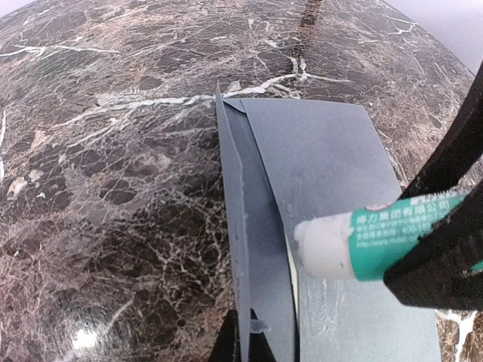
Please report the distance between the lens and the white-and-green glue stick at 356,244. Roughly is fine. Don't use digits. Six centimetres
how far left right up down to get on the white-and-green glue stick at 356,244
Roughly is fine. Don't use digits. Right: three centimetres, up: five centimetres
